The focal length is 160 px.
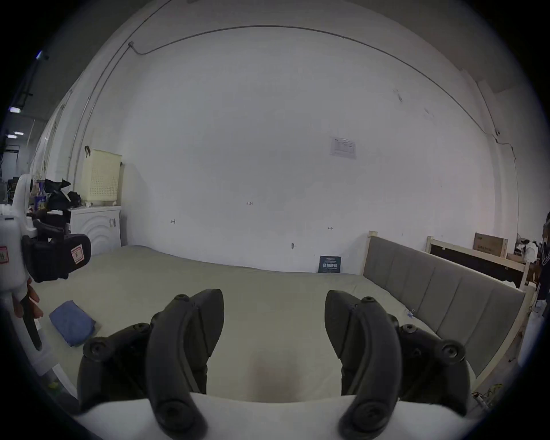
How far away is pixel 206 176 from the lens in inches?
44.99

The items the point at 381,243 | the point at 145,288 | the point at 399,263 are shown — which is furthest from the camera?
the point at 381,243

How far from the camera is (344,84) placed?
3.506ft

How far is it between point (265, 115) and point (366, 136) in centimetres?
84.3

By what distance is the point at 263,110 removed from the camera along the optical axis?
110.4cm

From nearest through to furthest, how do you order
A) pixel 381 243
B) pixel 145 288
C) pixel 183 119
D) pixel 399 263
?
pixel 145 288, pixel 399 263, pixel 381 243, pixel 183 119

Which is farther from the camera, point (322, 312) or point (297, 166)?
point (297, 166)

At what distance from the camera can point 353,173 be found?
113.7 centimetres

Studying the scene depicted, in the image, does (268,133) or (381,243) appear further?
(268,133)

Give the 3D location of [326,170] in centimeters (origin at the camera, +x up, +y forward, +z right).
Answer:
(36.9, 114.1, 38.1)

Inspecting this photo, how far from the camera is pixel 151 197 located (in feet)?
3.79

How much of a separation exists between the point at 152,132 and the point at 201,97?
57.2 centimetres

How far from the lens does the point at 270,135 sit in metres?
1.12

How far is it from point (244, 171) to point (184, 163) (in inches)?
20.38

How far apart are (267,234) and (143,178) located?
125.9 centimetres

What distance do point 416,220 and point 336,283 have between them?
103.6 centimetres

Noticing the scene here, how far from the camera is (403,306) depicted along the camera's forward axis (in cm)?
56.1

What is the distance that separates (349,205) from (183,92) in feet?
6.02

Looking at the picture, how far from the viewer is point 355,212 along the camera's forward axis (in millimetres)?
1156

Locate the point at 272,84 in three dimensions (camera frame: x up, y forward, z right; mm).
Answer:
(1171, 1079, -21)

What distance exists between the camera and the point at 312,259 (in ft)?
3.87

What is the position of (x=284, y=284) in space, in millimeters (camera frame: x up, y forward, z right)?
(-384, 928, 57)

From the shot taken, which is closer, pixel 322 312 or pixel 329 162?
pixel 322 312
